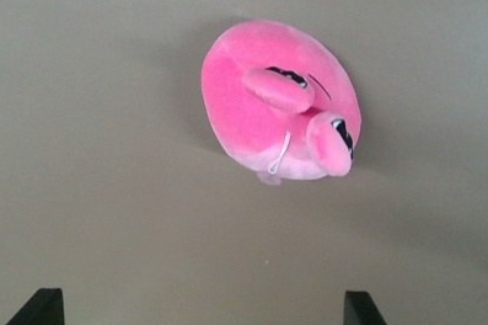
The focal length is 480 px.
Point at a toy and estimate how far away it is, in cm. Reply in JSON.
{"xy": [282, 104], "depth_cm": 39.4}
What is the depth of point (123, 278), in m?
0.64
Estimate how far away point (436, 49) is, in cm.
52.7
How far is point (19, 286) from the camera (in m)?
0.66
